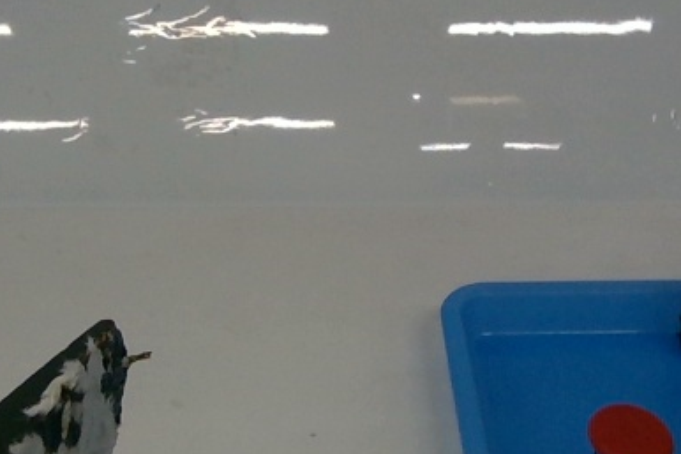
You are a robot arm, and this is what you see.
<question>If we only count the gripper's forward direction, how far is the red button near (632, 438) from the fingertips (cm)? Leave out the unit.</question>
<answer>14.6</answer>
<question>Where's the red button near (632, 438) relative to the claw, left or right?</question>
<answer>right</answer>
